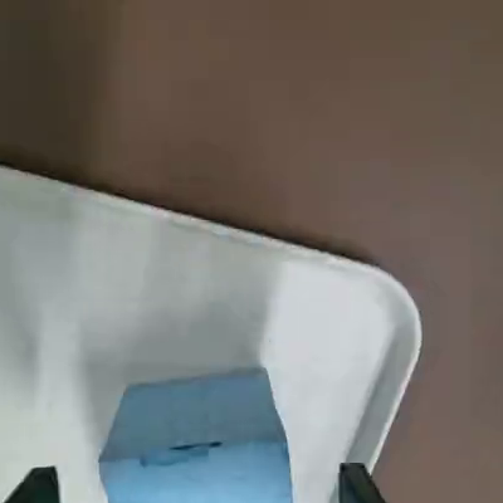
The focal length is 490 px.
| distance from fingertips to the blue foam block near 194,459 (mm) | 6 |
